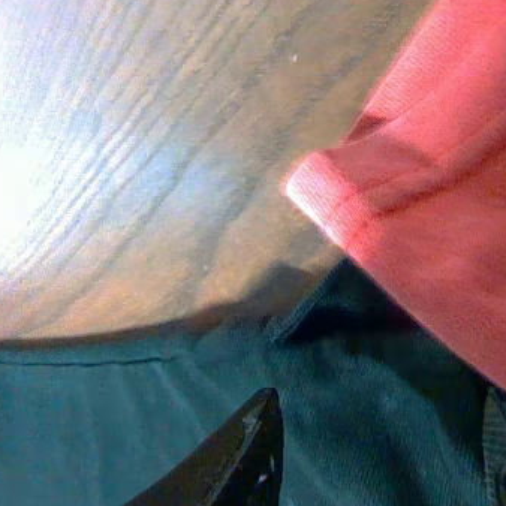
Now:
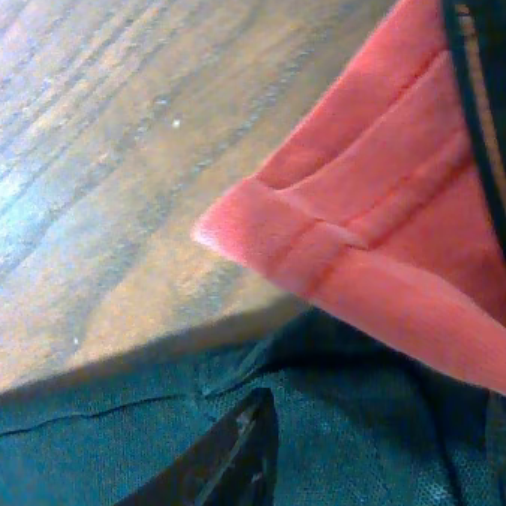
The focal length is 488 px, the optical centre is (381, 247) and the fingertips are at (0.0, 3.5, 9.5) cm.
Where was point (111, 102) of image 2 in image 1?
[241, 42]
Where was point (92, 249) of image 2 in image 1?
[221, 182]
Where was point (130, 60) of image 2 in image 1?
out of view
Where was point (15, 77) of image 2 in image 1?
[170, 27]
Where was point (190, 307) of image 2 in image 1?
[300, 239]
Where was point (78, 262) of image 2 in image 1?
[211, 195]
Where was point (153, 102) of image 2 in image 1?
[276, 39]
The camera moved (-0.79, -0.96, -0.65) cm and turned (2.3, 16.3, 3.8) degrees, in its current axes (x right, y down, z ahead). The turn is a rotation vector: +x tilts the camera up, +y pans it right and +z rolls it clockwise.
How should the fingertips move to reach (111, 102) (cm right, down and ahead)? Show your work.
Match in image 1: (241, 42)
Lens distortion: small
Corrected for the turn = (241, 42) rotated by (-2.3, -16.3, -3.8) degrees = (61, 54)
Shift in x = 61 - 111 = -50 px
Pixels from centre = 61 - 381 = -320 px
Depth = (focal length * move right - pixels from centre * move ahead) / shift = (488 * (-0.79) - (-320) * (-0.65)) / (-50) = (-385.52 - 208) / (-50) = -593.52 / (-50) = 11.9 cm
Right of the camera = (x - centre x) * depth / focal length = (111 - 381) * 11.9 / 488 = -6.6 cm
Down from the camera = (y - centre y) * depth / focal length = (102 - 247) * 11.9 / 488 = -3.5 cm
Offset = (right, down, depth) - fingertips = (-6.6, -3.5, 11.9) - (0.0, 3.5, 9.5) = (-6.6, -7.0, 2.4) cm
If I closed now, would that point be between the fingertips? no
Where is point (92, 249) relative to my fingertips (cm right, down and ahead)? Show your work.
Match in image 1: (221, 182)
Lens distortion: small
Corrected for the turn = (221, 182) rotated by (-2.3, -16.3, -3.8) degrees = (43, 211)
Shift in x = 43 - 92 = -49 px
Pixels from centre = 43 - 381 = -338 px
Depth = (focal length * move right - pixels from centre * move ahead) / shift = (488 * (-0.79) - (-338) * (-0.65)) / (-49) = (-385.52 - 219.7) / (-49) = -605.22 / (-49) = 12.4 cm
Right of the camera = (x - centre x) * depth / focal length = (92 - 381) * 12.4 / 488 = -7.3 cm
Down from the camera = (y - centre y) * depth / focal length = (249 - 247) * 12.4 / 488 = 0.1 cm
Offset = (right, down, depth) - fingertips = (-7.3, 0.1, 12.4) - (0.0, 3.5, 9.5) = (-7.3, -3.4, 2.9) cm
If I closed now, would that point be between the fingertips? no
